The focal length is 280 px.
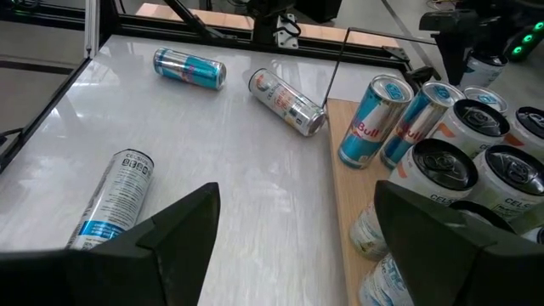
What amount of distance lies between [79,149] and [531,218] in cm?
56.8

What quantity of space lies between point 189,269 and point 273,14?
633 mm

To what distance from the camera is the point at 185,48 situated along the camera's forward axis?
2.144 feet

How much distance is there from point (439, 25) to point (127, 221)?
1.470 feet

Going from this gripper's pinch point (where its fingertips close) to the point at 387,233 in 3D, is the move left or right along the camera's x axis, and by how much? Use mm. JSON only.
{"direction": "right", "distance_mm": 31}

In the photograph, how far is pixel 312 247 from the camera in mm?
371

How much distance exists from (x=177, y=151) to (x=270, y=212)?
0.18m

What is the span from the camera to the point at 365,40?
2.577 feet

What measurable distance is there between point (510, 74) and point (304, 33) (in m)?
3.21

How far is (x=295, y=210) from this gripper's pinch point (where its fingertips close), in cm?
30.5

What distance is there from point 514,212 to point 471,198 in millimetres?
33

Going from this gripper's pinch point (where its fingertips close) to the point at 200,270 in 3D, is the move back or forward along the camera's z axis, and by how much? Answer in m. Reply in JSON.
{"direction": "back", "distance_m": 0.024}

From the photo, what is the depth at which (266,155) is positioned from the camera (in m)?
0.47

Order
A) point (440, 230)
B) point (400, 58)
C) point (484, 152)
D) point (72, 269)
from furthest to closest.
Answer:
point (400, 58) > point (484, 152) > point (440, 230) > point (72, 269)

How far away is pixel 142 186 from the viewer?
1.167ft

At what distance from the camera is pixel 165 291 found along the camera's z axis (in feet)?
0.21

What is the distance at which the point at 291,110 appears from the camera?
1.584 ft

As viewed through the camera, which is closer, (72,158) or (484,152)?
(484,152)

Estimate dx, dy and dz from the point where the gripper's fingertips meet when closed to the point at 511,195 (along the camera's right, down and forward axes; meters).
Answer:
(0.187, 0.018, 0.113)

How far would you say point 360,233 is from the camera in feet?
1.02

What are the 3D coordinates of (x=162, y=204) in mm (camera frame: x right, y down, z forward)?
(-151, 74, 384)

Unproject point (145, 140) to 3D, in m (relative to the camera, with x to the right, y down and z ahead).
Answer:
(-0.207, -0.019, 0.454)

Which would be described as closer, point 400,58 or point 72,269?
point 72,269

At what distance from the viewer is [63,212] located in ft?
1.17

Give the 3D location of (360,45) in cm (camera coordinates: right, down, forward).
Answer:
(24.5, -28.9, 74.1)

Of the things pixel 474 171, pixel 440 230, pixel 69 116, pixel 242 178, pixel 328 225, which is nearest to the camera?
pixel 440 230

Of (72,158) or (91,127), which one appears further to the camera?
(91,127)
